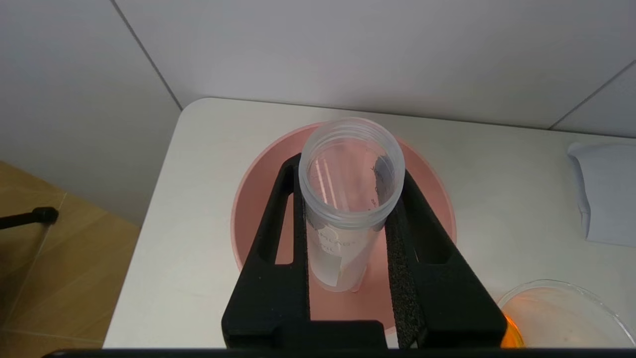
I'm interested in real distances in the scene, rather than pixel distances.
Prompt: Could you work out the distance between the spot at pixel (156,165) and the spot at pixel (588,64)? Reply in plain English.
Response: Straight-line distance, the spot at pixel (156,165) to the spot at pixel (588,64): 560 mm.

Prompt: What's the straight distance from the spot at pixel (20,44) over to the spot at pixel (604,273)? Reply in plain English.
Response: Straight-line distance, the spot at pixel (20,44) to the spot at pixel (604,273): 551 mm.

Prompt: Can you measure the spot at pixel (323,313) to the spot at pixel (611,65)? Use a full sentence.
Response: Between the spot at pixel (323,313) and the spot at pixel (611,65), the distance is 296 mm.

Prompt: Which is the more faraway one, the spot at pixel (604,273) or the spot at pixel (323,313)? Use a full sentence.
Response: Between the spot at pixel (604,273) and the spot at pixel (323,313), the greater distance from the camera belongs to the spot at pixel (604,273).

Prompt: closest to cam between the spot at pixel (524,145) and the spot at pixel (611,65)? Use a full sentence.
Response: Of the spot at pixel (524,145) and the spot at pixel (611,65), the camera is closer to the spot at pixel (611,65).

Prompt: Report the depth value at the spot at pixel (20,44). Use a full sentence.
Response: From where the picture was taken, the spot at pixel (20,44) is about 286 mm away.

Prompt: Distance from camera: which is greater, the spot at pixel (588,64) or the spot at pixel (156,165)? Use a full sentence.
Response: Ranking the spot at pixel (588,64) and the spot at pixel (156,165) by depth, the farther comes out as the spot at pixel (156,165).

